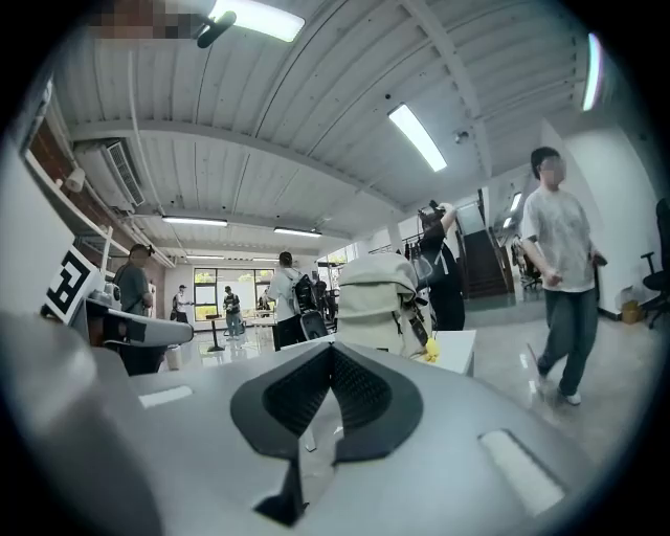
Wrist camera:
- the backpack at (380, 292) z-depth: 0.5 metres
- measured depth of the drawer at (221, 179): drawer not visible
